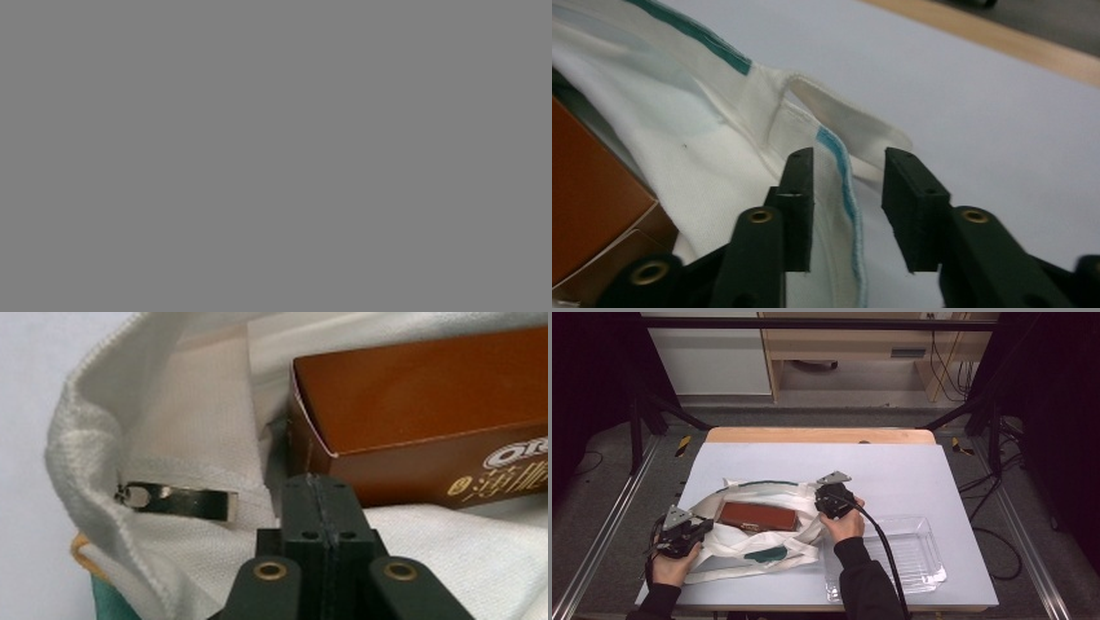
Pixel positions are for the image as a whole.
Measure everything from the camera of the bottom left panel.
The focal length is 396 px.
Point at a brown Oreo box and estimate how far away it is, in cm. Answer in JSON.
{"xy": [475, 422], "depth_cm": 12.6}
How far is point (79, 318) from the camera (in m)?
0.246
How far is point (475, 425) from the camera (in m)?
0.125
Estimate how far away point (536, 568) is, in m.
0.126
